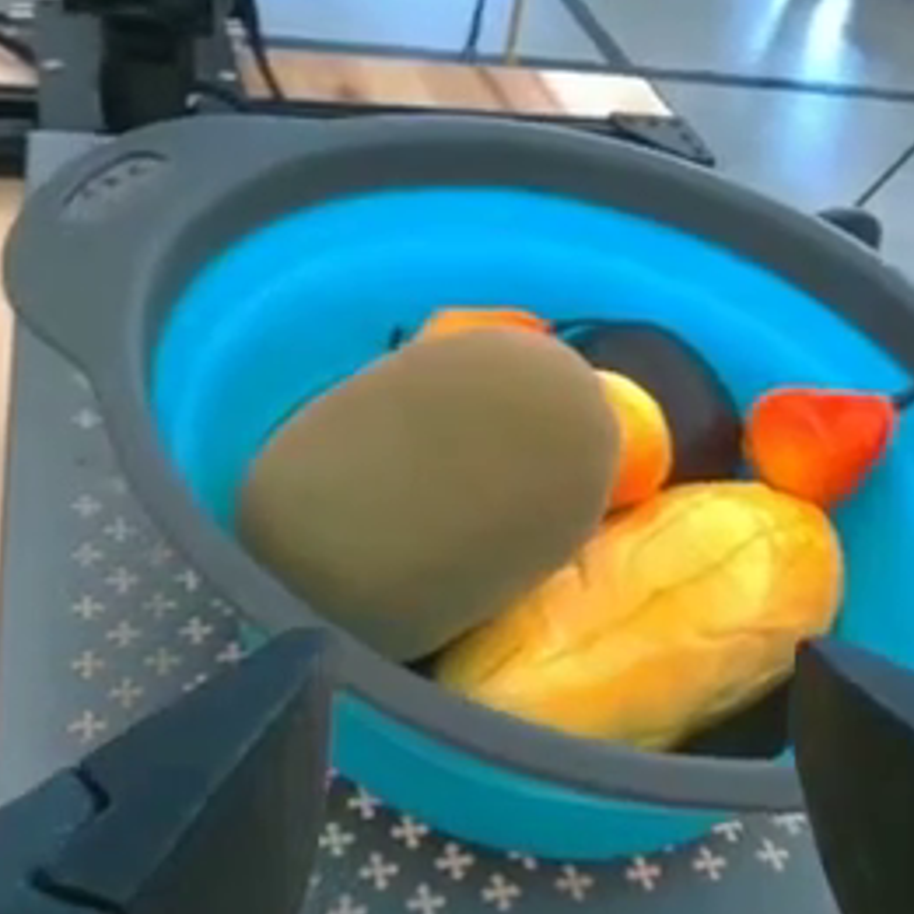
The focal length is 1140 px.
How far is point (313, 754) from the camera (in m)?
0.098
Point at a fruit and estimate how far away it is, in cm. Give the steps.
Position in the image: (558, 527)
Opposite edges: (356, 371), (516, 592)
Size in pixels = sqrt((516 - 356)^2 + (592 - 371)^2) = 273 px
Actual size ≈ 4.7 cm
Distance = focal length * actual size / size in pixels = 1140 * 4.7 / 273 = 19.6 cm
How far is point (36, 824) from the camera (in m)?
0.066
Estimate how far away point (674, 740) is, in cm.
22.5
